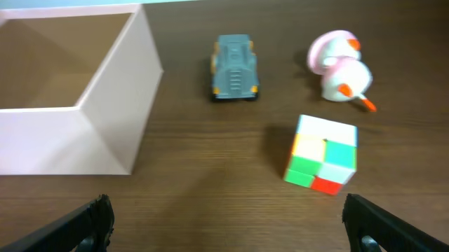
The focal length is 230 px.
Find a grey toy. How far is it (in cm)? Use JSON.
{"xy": [234, 59], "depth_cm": 25.9}
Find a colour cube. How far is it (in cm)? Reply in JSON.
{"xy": [320, 170], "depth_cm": 19.6}
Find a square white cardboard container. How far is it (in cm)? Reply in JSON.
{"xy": [77, 137], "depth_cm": 19.1}
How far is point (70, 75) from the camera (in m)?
0.37
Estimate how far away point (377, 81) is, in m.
0.32
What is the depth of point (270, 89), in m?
0.32
